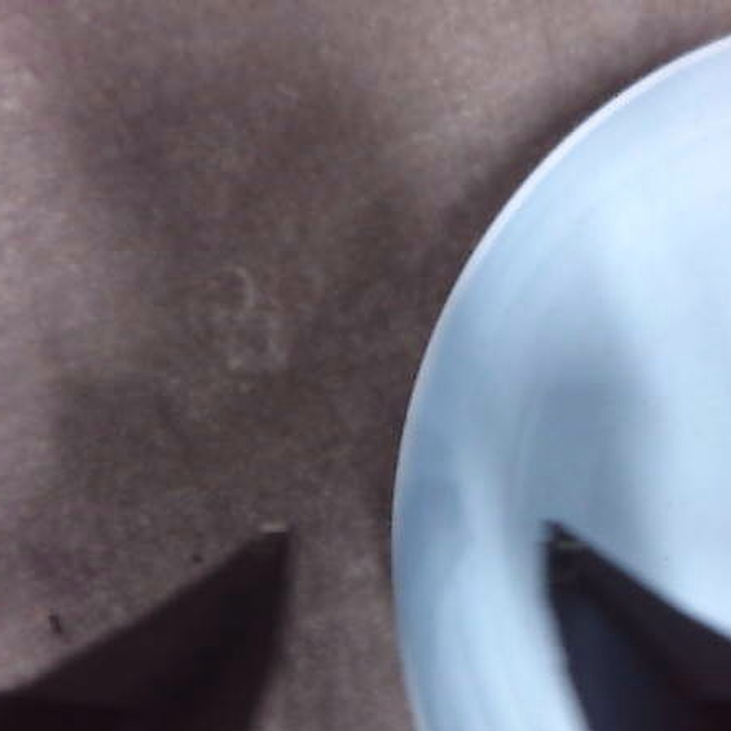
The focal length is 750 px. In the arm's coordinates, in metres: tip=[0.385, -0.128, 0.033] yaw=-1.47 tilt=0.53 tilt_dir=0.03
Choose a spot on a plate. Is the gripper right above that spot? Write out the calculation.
Plate: pixel (677, 363)
Going straight down, the gripper lands at: (415, 547)
Error right in the picture ≈ 0.057 m
Error up in the picture ≈ 0.038 m
Picture right, in the arm's axes = (cos(yaw), sin(yaw)) = (cos(-1.47), sin(-1.47)) = (0.101, -0.995)
Picture up, in the arm's axes = (-sin(yaw), cos(yaw)) = (0.995, 0.101)
Move = error right × picture right + error up × picture up = 0.057 × (0.101, -0.995) + 0.038 × (0.995, 0.101) = (0.044, -0.053) m
Goal = tip + move = (0.385, -0.128) + (0.044, -0.053) = (0.429, -0.181) m
Length of the move = √(0.044² + (-0.053)²) = 0.069 m
Lined up (within 0.02 m)? 0.069 ≥ 0.02, so no
